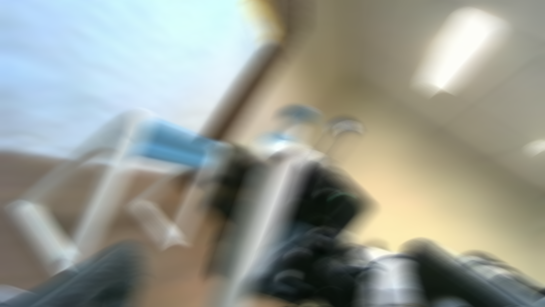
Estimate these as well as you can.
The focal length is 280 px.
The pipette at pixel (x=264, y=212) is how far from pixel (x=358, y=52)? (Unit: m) 4.10 meters
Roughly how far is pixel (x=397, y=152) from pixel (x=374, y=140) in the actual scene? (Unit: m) 0.39 meters
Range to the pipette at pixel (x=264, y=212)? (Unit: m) 0.17 meters
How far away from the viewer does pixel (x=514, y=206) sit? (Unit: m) 3.77 meters
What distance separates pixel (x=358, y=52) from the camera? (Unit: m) 3.79 meters
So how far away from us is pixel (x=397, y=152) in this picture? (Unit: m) 4.22 meters
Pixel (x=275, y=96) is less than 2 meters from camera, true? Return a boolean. false
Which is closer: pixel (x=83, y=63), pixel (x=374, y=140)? pixel (x=83, y=63)
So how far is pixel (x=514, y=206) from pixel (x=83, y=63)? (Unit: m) 5.05 meters
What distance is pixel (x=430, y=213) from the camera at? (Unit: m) 3.93 meters
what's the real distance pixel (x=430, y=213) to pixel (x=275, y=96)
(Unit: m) 2.82 meters
